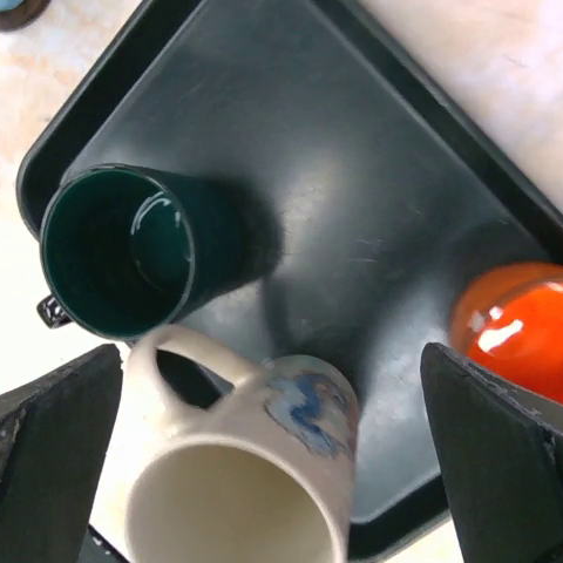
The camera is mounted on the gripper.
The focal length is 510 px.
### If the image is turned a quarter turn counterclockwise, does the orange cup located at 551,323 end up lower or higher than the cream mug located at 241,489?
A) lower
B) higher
B

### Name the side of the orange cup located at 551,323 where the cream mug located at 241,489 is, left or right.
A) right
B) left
B

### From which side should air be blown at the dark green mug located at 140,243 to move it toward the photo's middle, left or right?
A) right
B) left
B

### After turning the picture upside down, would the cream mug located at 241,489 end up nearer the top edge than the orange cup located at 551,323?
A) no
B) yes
B

